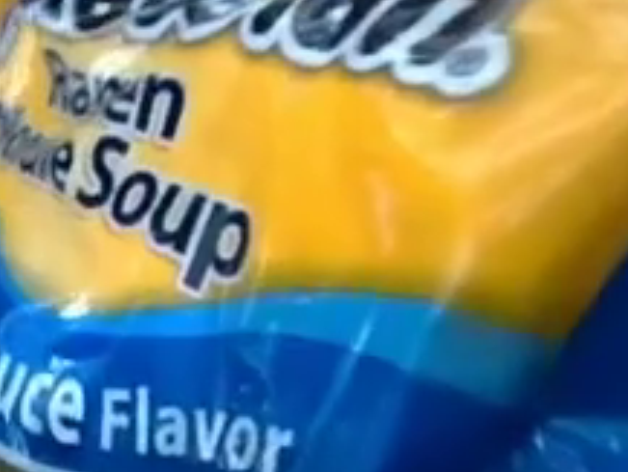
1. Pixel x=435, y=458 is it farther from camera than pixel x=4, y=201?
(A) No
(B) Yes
(A)
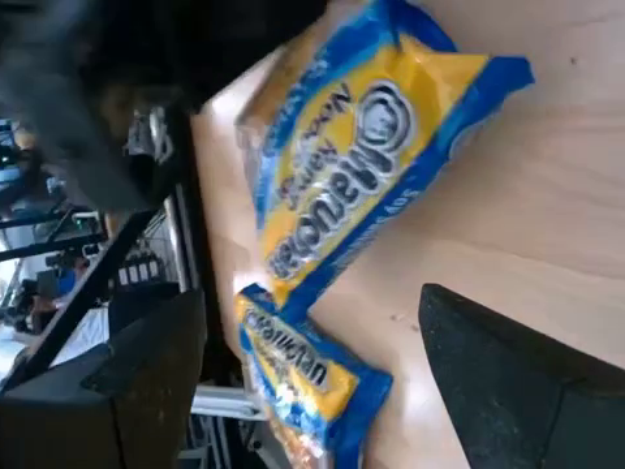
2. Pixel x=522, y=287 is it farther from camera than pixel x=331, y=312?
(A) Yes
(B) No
(B)
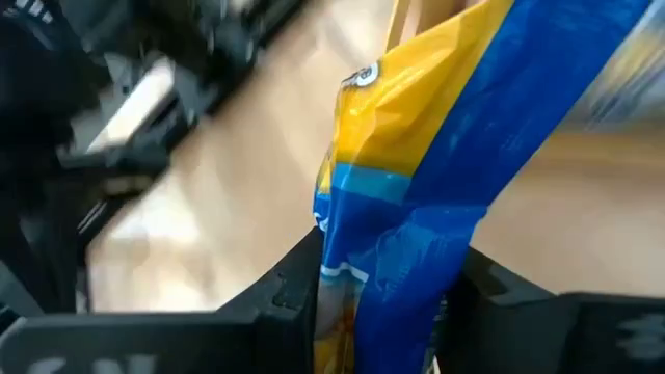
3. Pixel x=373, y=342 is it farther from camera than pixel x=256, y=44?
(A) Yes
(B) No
(B)
